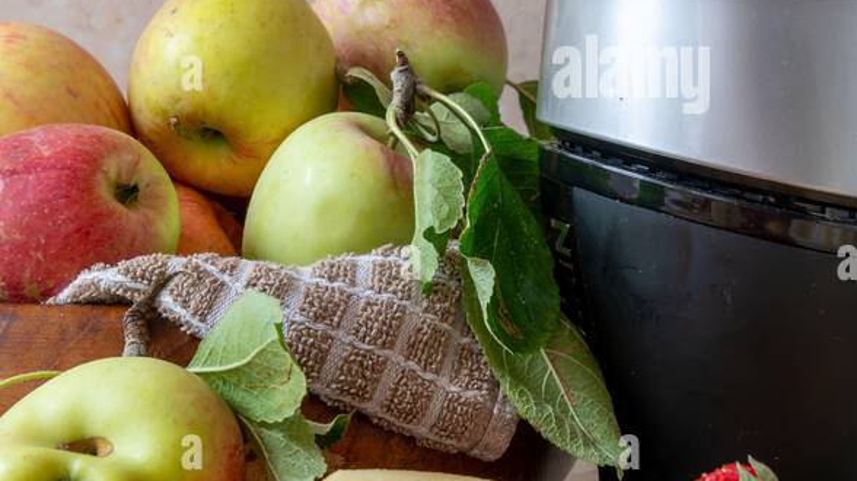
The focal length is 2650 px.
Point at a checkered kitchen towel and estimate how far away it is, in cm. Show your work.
Pixel: (341, 334)
Edge pixels: (98, 266), (515, 414)
Size in the image = √((515 − 98)² + (414 − 266)²) = 442 px
Actual size ≈ 11.7 cm
Depth = focal length × actual size / size in the image = 2650 × 11.7 / 442 = 70.1 cm
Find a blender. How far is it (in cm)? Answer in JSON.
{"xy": [752, 2], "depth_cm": 67.3}
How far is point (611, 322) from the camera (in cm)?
70.5
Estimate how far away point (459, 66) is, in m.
0.796
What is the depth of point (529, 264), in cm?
71.0
